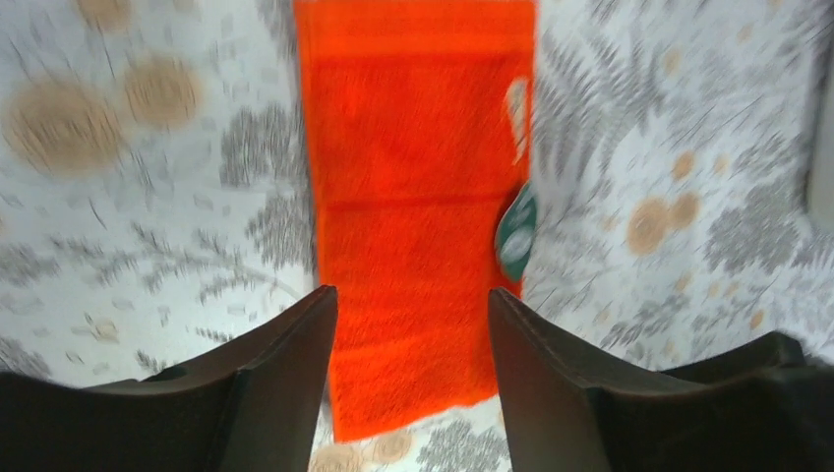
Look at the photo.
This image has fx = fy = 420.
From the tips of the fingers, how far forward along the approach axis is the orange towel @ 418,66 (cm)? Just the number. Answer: 13.2
